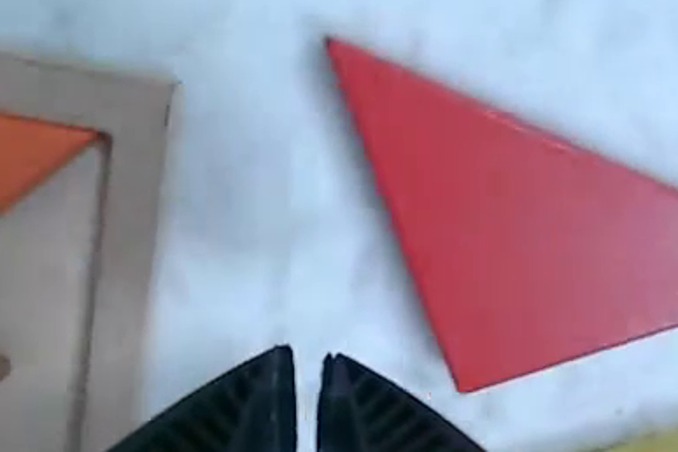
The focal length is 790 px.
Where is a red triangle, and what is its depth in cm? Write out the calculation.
Location: (550, 256)
Endpoints: (479, 387), (586, 150)
Apparent span = √((586 - 479)² + (387 - 150)²) = 260 px
Actual span ≈ 4.5 cm
Distance from the camera = focal length × actual span / apparent span = 790 × 4.5 / 260 = 13.7 cm
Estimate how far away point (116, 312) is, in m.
0.14
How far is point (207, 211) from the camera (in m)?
0.14
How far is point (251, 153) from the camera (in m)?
0.14
